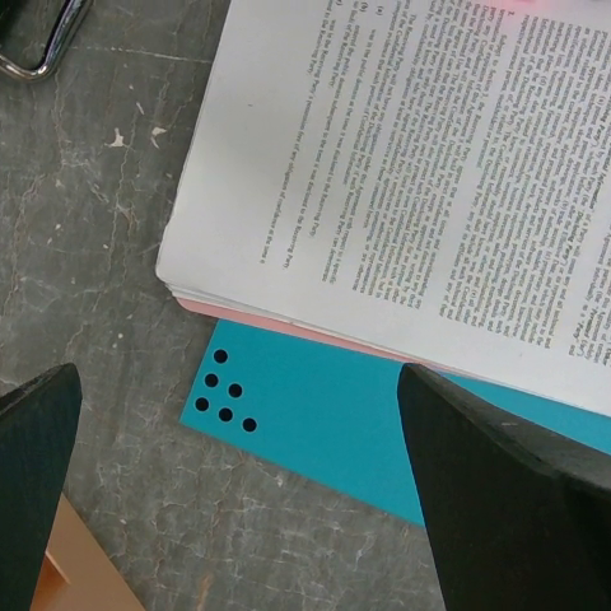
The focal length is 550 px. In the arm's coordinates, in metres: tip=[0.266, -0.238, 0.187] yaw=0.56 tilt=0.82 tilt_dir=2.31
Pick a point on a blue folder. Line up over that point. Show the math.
Blue folder: at (294, 397)
Going straight down, the gripper lands at: (293, 318)
Gap right in the image ~ 0.000 m
Gap up in the image ~ -0.045 m
Image right, in the arm's axes = (cos(yaw), sin(yaw)) = (cos(0.56), sin(0.56)) = (0.847, 0.531)
Image up, in the arm's axes = (-sin(yaw), cos(yaw)) = (-0.531, 0.847)
Move = gap right * image right + gap up * image up = 0.000 * (0.847, 0.531) + (-0.045) * (-0.531, 0.847) = (0.024, -0.038) m
New position = tip + move = (0.266, -0.238) + (0.024, -0.038) = (0.290, -0.276) m
Length of the move = sqrt(0.024**2 + (-0.038)**2) = 0.045 m
Already lined up (within 0.02 m)? 0.045 >= 0.02, so no
